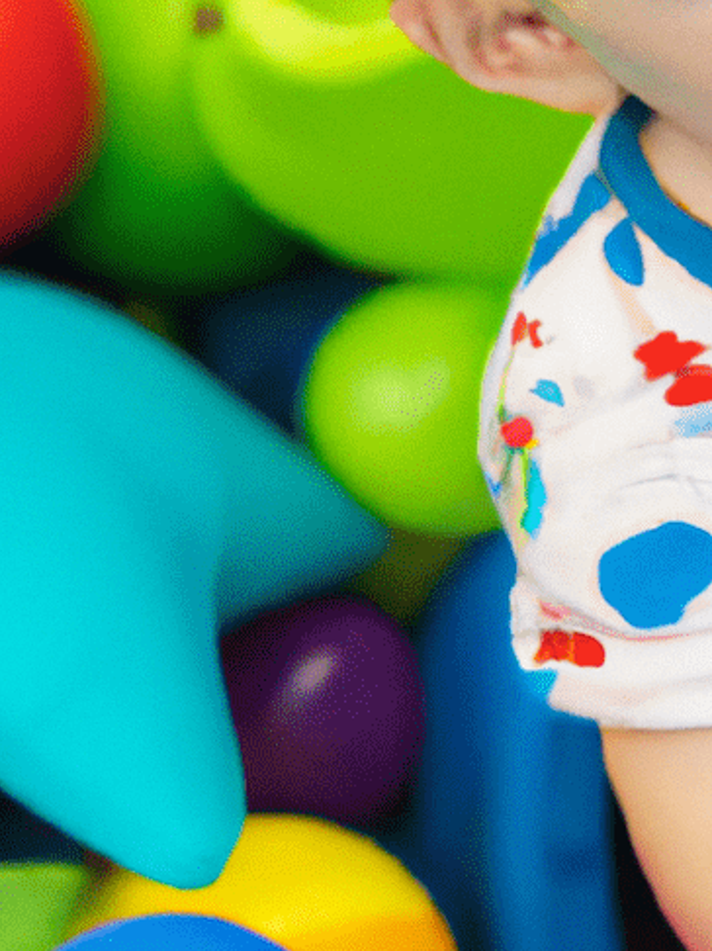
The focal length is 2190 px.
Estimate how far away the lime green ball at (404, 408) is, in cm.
91.6
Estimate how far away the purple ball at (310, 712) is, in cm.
89.9
